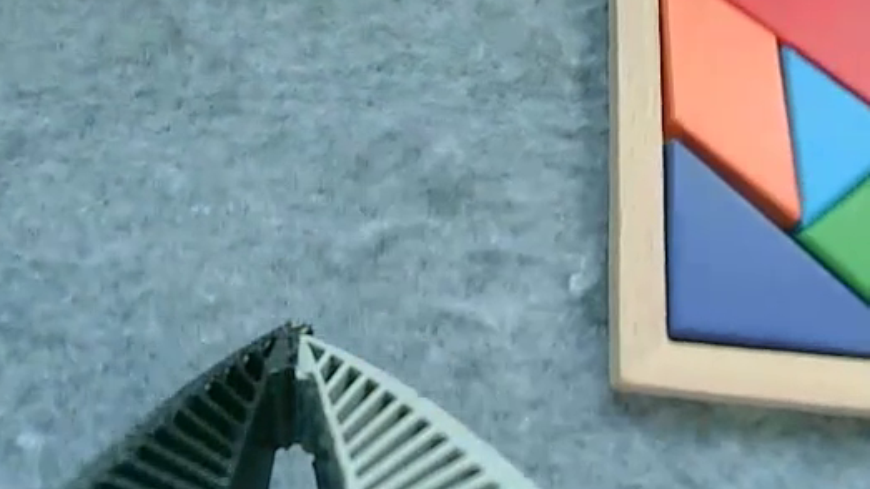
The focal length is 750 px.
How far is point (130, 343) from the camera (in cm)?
17.0
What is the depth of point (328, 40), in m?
0.199
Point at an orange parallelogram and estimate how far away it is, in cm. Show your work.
Pixel: (724, 88)
Edges: (663, 104), (782, 88)
Apparent span = sqrt((782 - 663)**2 + (104 - 88)**2) = 120 px
Physical span ~ 2.6 cm
Distance = focal length * physical span / apparent span = 750 * 2.6 / 120 = 16.2 cm
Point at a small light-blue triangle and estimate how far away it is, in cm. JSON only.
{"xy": [827, 113], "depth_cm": 16.8}
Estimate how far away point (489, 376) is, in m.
0.161
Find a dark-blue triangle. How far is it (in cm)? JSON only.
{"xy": [746, 286], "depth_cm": 15.6}
